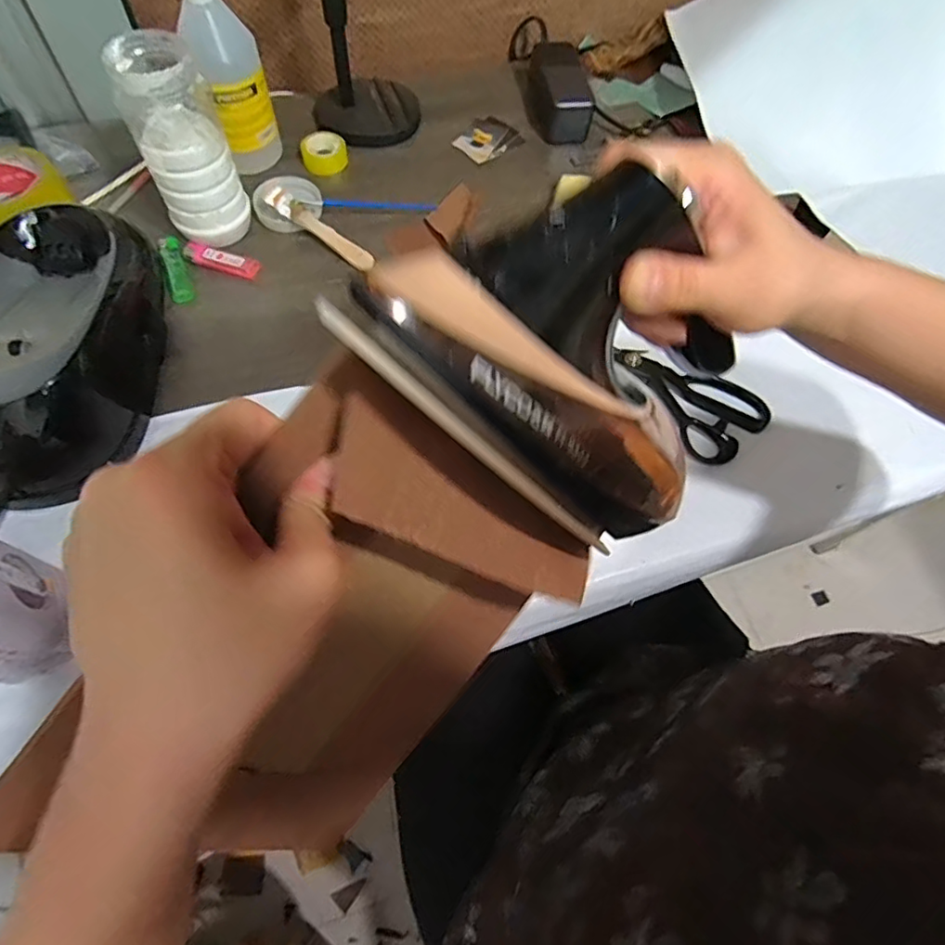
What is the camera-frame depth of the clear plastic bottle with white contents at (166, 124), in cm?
52.4
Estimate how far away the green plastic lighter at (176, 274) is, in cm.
57.1
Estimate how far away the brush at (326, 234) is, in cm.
59.4
